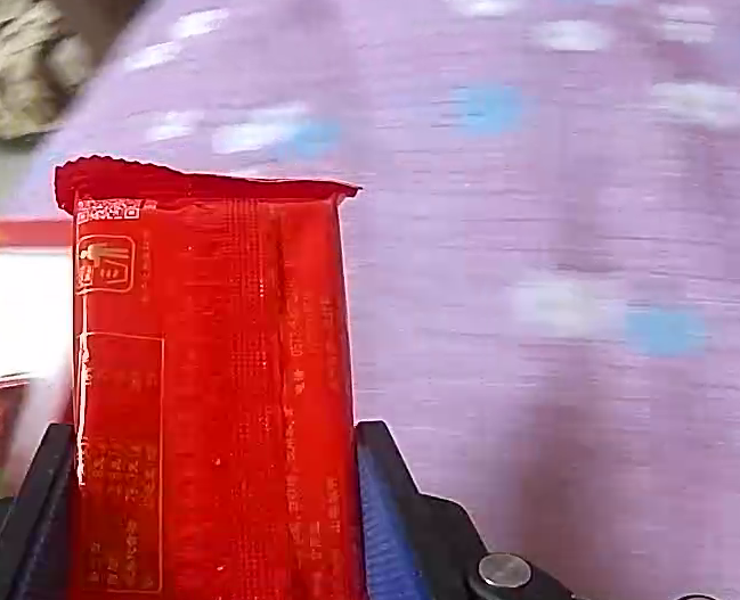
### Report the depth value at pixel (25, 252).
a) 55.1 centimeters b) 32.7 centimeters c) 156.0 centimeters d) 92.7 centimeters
b

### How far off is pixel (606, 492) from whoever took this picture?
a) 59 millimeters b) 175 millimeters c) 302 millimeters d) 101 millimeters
b

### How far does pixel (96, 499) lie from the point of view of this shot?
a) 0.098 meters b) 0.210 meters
a

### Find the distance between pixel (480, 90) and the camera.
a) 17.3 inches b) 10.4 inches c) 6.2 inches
b

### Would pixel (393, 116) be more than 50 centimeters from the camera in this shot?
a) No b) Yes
a

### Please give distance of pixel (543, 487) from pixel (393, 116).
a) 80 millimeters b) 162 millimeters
b

